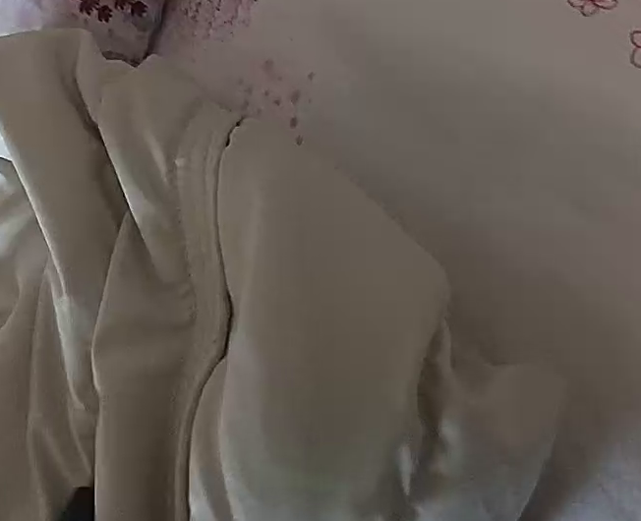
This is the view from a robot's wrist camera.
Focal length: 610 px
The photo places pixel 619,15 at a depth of 4.0 in.
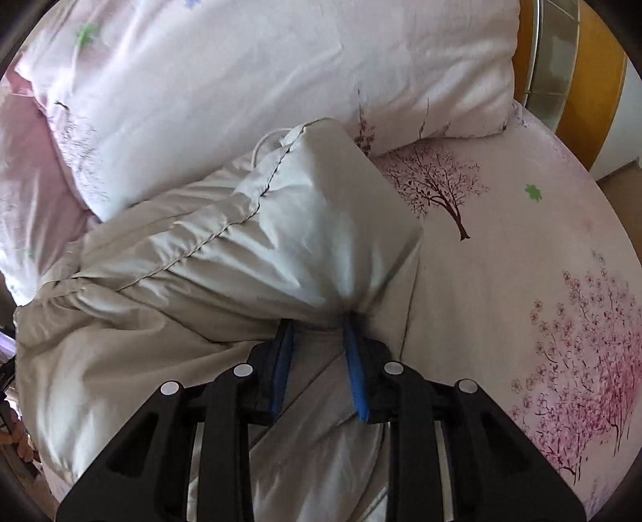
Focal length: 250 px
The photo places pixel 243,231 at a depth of 4.3 in.
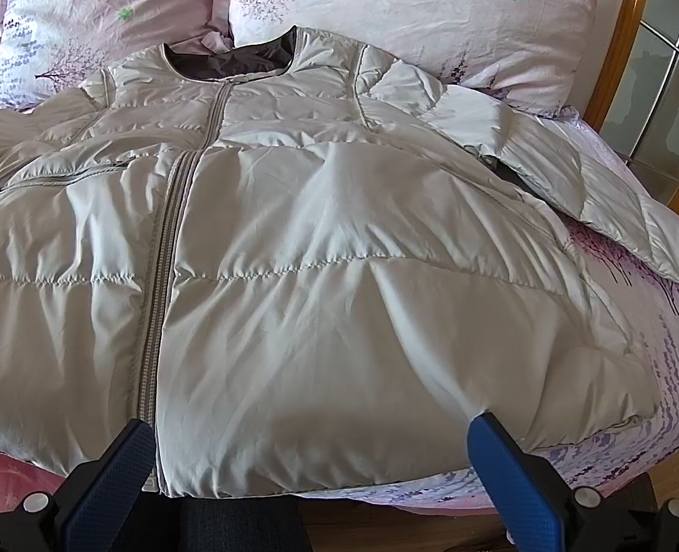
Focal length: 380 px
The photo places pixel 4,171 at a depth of 9.3 in.
